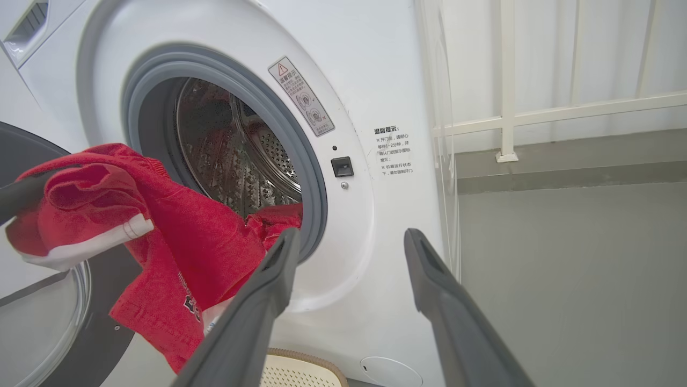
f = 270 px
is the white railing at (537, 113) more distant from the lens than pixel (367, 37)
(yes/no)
yes

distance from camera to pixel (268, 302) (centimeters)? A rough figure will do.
about 7 cm

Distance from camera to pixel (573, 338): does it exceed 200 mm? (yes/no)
yes

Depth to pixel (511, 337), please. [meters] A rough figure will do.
about 0.50 m

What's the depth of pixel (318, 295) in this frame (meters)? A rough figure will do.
about 0.41 m

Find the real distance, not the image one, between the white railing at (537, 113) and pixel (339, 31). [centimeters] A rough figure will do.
about 92 cm

